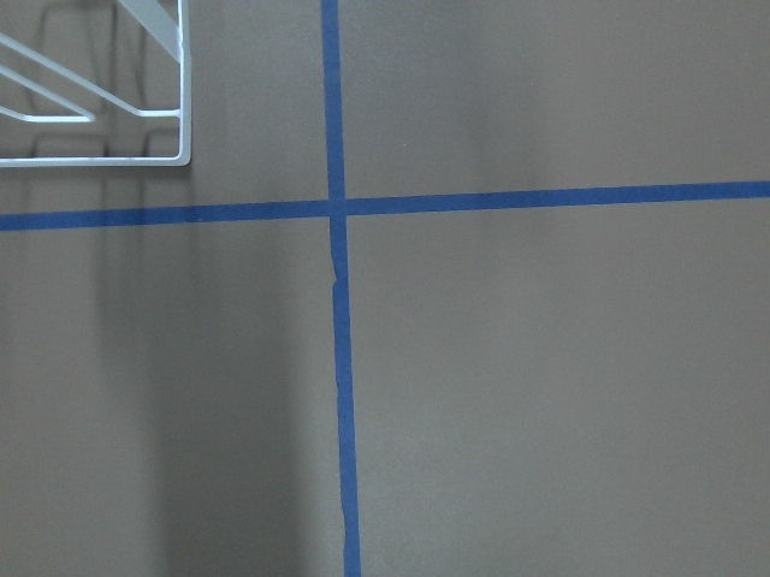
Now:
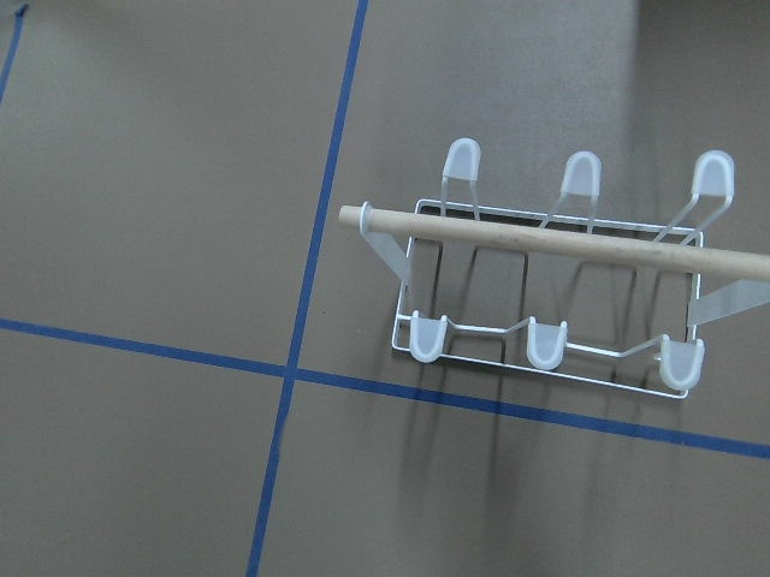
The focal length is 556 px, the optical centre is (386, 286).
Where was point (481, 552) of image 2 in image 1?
out of view
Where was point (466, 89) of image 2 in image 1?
out of view
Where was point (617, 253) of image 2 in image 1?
out of view
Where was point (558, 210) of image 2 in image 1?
out of view
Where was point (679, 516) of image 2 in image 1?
[207, 308]
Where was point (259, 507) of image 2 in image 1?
out of view
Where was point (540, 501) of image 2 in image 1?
[44, 331]
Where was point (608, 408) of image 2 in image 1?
[106, 195]
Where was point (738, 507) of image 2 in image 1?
[271, 282]
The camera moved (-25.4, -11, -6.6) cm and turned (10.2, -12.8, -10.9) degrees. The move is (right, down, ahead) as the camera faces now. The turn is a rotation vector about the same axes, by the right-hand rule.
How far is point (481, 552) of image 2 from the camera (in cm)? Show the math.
Match in image 1: out of view, so can't triangulate
Depth ≈ 43.3 cm
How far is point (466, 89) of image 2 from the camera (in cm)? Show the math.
Match in image 1: out of view, so can't triangulate
Depth ≈ 50.3 cm
